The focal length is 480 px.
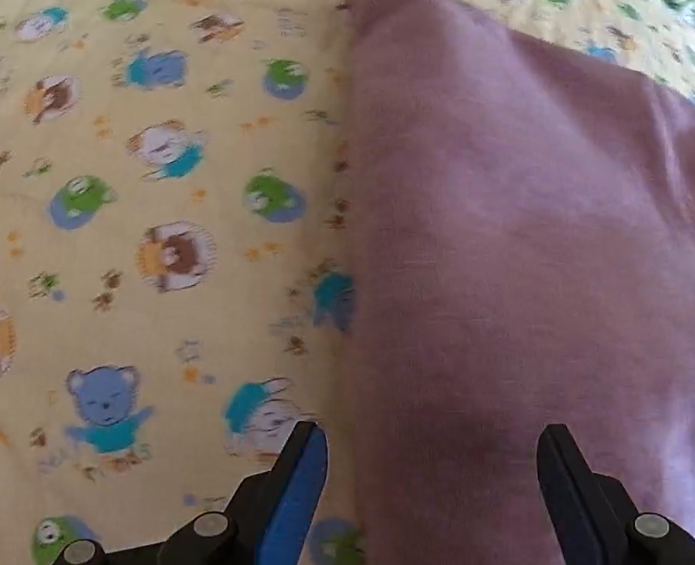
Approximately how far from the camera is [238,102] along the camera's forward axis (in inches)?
9.58

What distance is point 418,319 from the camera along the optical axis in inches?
6.30

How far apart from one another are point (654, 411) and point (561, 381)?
0.050m

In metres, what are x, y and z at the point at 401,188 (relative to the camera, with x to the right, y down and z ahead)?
(0.020, -0.036, 0.177)

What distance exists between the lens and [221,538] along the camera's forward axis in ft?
0.235

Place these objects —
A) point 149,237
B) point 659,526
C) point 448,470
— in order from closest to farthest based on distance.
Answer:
point 659,526, point 448,470, point 149,237

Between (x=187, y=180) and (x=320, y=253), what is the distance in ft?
0.247

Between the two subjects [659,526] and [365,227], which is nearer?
[659,526]

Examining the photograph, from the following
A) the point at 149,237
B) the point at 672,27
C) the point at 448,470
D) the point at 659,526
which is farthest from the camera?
the point at 672,27

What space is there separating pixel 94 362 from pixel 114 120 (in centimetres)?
12.5

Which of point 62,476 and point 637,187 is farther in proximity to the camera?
point 637,187

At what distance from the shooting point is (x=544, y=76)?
25.3 cm

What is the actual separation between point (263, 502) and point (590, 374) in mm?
129

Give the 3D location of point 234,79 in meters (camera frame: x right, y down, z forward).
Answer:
(-0.068, -0.114, 0.248)

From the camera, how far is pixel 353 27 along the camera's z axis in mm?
254

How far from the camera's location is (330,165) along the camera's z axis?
245 millimetres

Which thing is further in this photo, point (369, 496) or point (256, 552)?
point (369, 496)

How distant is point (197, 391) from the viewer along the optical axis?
0.603 feet

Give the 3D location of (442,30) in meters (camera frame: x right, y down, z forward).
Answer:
(0.042, -0.126, 0.210)

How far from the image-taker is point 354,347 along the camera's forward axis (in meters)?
0.177

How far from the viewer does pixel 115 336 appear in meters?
0.183

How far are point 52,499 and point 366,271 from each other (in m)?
0.156

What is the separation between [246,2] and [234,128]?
0.347ft
